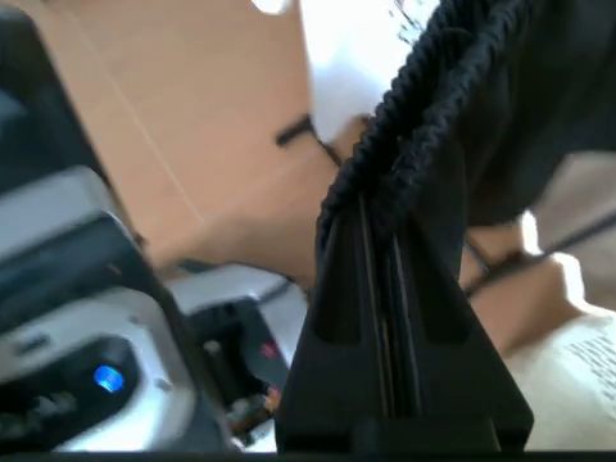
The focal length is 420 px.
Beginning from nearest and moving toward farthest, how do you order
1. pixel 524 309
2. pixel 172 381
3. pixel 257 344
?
pixel 172 381, pixel 257 344, pixel 524 309

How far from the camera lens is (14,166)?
39.7 centimetres

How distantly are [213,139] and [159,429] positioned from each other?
120.1cm

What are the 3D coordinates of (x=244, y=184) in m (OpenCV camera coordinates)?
(-0.204, -0.151, 1.383)

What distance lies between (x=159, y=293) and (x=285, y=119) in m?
1.121

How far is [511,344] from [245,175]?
0.976m

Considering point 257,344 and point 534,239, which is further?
point 534,239

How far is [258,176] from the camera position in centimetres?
138.7

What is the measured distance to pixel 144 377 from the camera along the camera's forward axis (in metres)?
0.352

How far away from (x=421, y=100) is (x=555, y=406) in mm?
1286

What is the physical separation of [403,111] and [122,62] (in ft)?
5.419

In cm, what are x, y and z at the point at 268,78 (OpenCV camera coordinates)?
(-13.5, -53.3, 148.4)

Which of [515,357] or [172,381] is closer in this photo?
[172,381]

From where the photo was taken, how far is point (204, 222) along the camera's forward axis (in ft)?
4.431

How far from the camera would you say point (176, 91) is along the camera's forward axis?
4.883 ft

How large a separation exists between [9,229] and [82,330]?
10.9 centimetres

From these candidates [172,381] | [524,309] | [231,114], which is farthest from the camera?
[231,114]

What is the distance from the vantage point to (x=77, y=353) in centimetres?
36.9

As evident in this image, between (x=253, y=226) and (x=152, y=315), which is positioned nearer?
(x=152, y=315)

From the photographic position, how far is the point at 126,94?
4.887 feet

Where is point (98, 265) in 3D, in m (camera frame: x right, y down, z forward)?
(-0.190, 0.031, 0.396)

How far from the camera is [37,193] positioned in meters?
0.389

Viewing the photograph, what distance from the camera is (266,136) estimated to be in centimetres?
142.5
